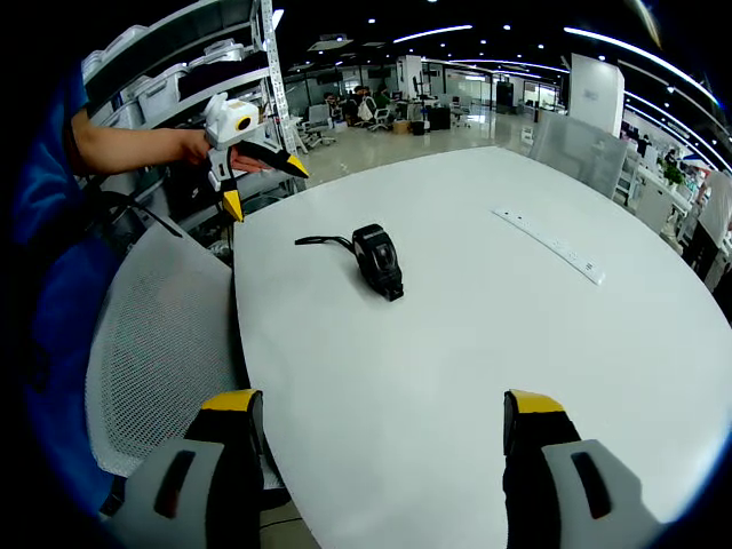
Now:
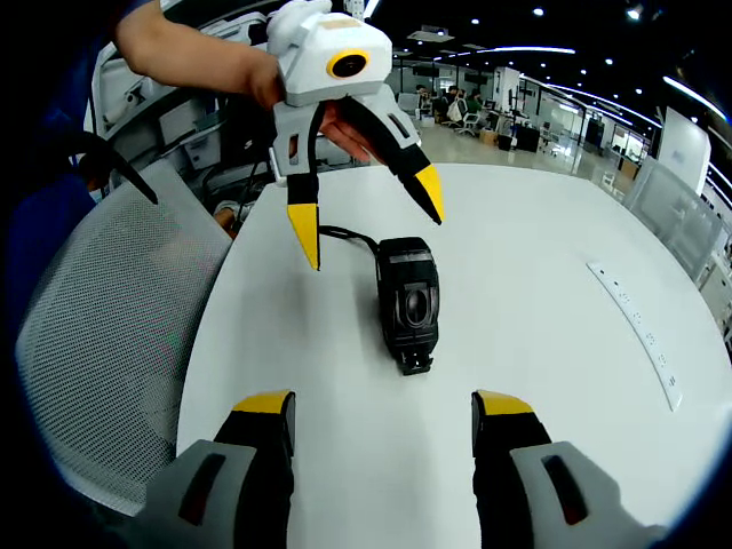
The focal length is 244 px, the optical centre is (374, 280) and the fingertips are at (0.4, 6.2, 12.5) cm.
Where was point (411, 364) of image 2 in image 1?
[392, 293]
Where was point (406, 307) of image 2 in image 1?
[380, 257]
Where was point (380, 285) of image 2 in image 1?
[359, 258]
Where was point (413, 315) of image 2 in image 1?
[384, 260]
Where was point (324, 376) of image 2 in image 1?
[343, 316]
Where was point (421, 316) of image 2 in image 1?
[389, 260]
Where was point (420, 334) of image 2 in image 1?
[391, 273]
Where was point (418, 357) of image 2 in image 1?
[394, 288]
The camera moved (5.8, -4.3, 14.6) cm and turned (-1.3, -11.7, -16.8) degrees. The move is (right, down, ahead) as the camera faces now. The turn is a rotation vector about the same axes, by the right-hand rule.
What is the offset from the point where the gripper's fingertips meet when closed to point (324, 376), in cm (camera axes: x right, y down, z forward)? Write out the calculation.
Match in image 1: (343, 316)
Lens distortion: too large to triangulate
Depth ≈ 19.6 cm
Right of the camera ≈ -4.3 cm
Down from the camera ≈ 8.4 cm
From the fingertips = (right, down, depth) - fingertips = (-4.3, 8.4, 19.6) - (0.4, 6.2, 12.5) = (-4.7, 2.2, 7.1) cm
Between the fingers? no
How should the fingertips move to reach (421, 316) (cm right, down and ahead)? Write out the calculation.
Match in image 1: (389, 260)
Lens distortion: small
With the camera's turn undone = (389, 260) rotated by (1.3, 11.7, 16.8) degrees = (446, 267)
Disparity in y = 267 - 316 = -49 px
Pixels from centre = 267 - 280 = -13 px
Depth = (focal length · move down - pixels from centre · move ahead) / disparity = (244 · (-4.3) - (-13) · 14.6) / (-49) = (-1049.2 - (-189.8)) / (-49) = -859.4 / (-49) = 17.5 cm
Right of the camera = (x - centre x) · depth / focal length = (421 - 374) · 17.5 / 244 = 3.4 cm
Down from the camera = (y - centre y) · depth / focal length = (316 - 280) · 17.5 / 244 = 2.6 cm
From the fingertips = (right, down, depth) - fingertips = (3.4, 2.6, 17.5) - (0.4, 6.2, 12.5) = (3.0, -3.6, 5.0) cm
Between the fingers? no
